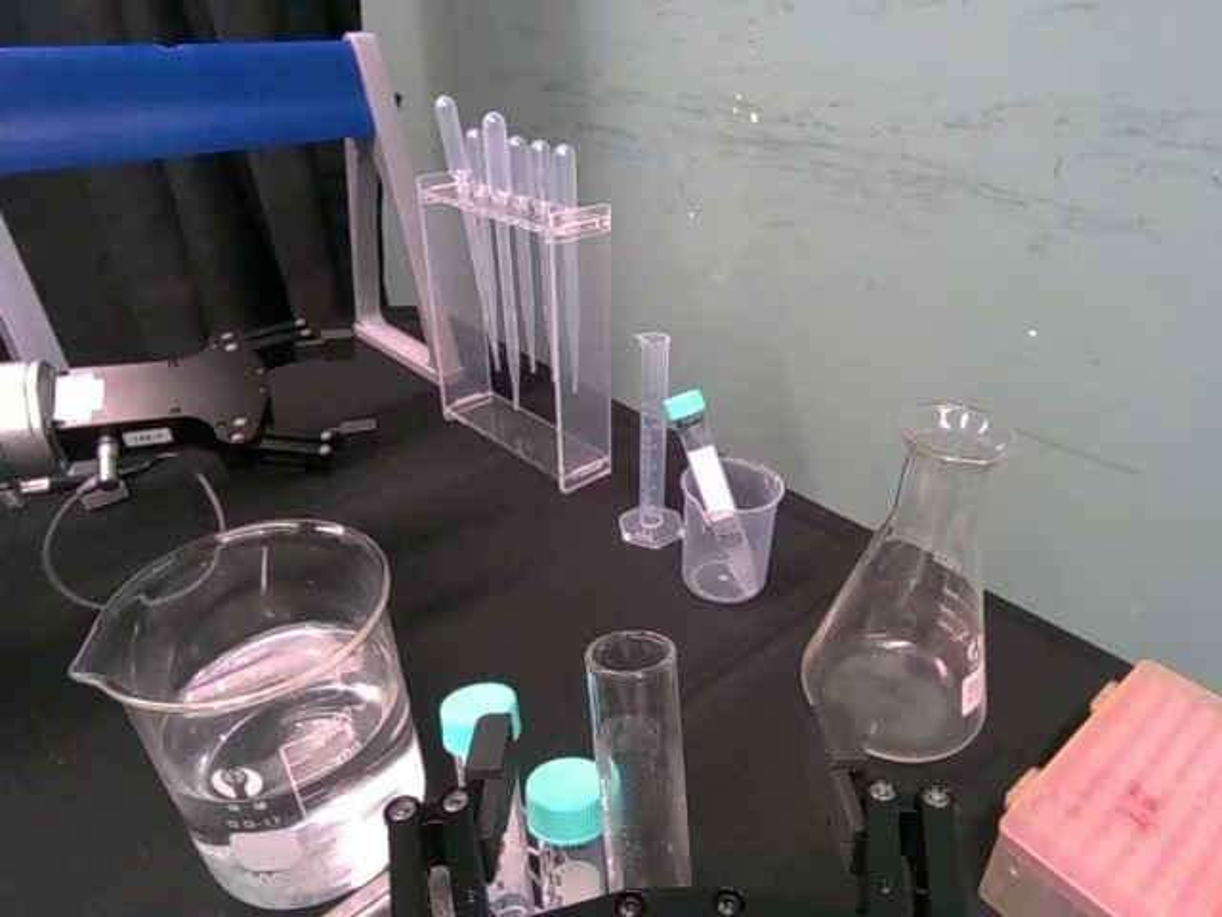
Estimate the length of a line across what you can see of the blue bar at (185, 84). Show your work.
Actual size ≈ 7.1 cm
Edges: (184, 47), (187, 154)
Size in the image = √((187 − 184)² + (154 − 47)²) = 107 px
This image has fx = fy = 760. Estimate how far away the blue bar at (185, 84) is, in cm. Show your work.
Distance = focal length × actual size / size in the image = 760 × 7.1 / 107 = 50.4 cm
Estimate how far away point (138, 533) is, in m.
0.498
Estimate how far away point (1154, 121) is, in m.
0.517
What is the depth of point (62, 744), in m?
0.354
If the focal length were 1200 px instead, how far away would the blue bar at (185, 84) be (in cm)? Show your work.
Distance = focal length × actual size / size in the image = 1200 × 7.1 / 107 = 79.6 cm
